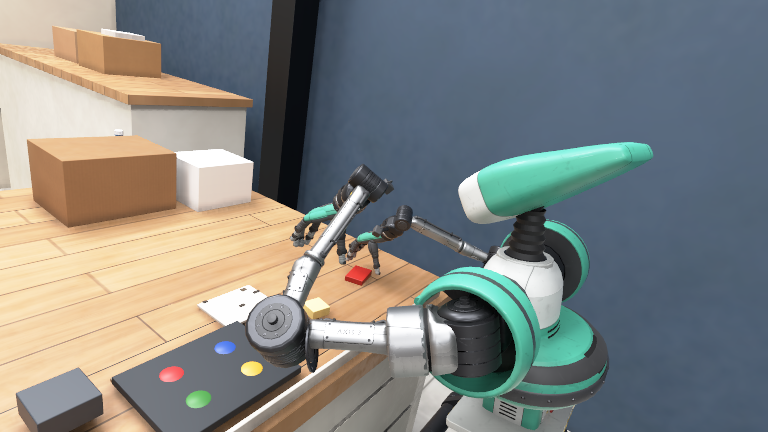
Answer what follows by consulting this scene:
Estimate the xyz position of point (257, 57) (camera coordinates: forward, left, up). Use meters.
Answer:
(2.837, 0.843, 1.056)

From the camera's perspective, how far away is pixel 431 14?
2.084m

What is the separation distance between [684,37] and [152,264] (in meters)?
1.959

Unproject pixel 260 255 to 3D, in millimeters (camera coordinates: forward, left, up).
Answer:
(1407, 408, -131)

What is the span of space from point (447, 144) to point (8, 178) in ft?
12.142

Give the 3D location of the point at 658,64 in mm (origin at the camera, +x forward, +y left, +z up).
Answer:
(1605, -1035, 571)

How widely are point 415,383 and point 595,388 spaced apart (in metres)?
0.836

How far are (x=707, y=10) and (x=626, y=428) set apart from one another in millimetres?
1733

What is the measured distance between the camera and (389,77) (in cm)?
228.5

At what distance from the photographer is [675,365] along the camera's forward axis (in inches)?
69.26

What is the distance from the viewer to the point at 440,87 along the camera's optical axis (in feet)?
6.980

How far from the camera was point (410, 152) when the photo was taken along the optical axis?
7.535 feet

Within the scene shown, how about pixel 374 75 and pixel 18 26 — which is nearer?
pixel 374 75

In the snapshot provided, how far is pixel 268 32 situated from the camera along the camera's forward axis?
107.74 inches

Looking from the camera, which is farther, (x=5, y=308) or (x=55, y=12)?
(x=55, y=12)

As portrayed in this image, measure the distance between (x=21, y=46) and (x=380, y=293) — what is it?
3.643 m

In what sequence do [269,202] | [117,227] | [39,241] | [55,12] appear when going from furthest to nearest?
[55,12] → [269,202] → [117,227] → [39,241]

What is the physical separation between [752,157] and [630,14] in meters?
0.679

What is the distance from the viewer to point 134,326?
0.981 metres

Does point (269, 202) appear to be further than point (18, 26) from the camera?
No

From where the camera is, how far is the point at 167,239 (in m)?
1.399

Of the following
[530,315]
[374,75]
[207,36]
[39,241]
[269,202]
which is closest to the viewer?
[530,315]

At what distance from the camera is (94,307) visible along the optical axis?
1019mm
